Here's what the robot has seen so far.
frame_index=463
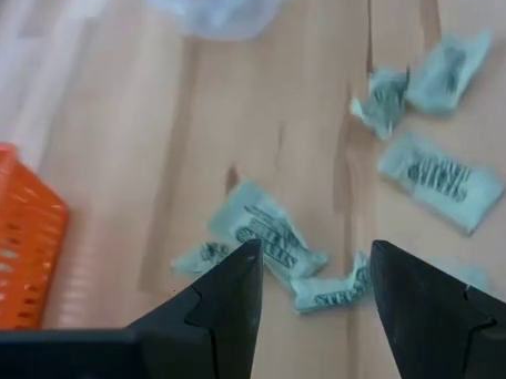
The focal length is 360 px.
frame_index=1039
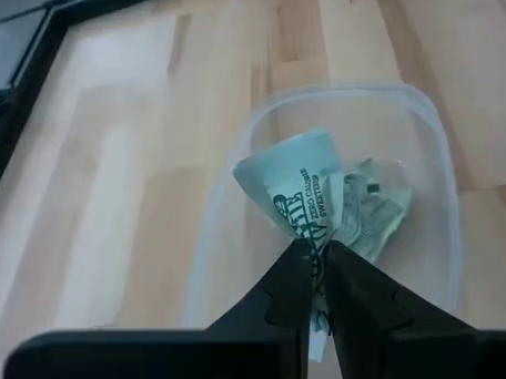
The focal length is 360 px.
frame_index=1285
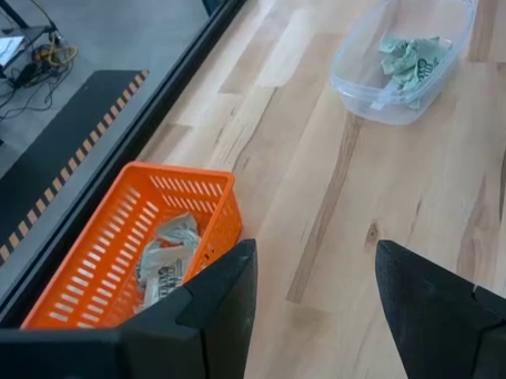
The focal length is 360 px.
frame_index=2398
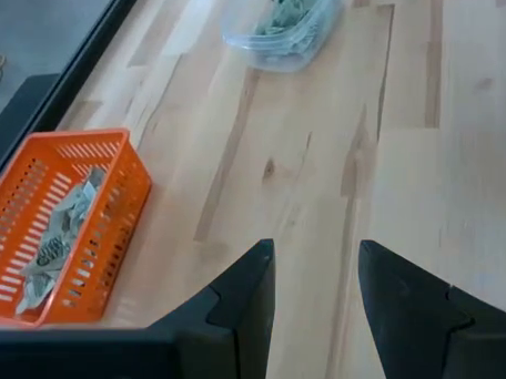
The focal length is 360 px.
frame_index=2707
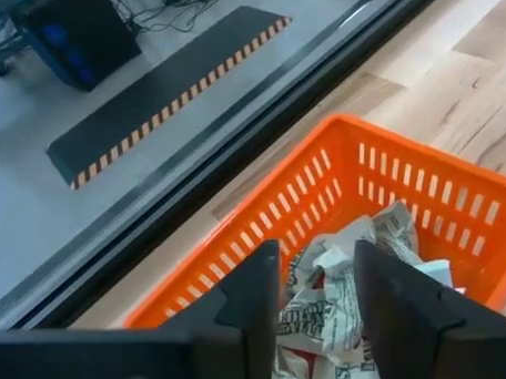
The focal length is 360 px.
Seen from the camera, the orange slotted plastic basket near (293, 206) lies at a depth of 194 mm.
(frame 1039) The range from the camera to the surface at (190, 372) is 36 mm.
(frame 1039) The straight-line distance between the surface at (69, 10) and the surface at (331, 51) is 288 mm.
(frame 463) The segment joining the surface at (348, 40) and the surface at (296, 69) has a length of 40 mm.
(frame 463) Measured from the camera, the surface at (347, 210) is 191 mm away.
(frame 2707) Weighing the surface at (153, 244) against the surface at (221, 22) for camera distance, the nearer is the surface at (153, 244).
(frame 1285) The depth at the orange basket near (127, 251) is 320 mm.
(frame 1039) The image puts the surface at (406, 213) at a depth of 171 mm.
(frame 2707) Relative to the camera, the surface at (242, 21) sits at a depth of 2172 mm.
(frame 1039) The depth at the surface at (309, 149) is 109 mm.
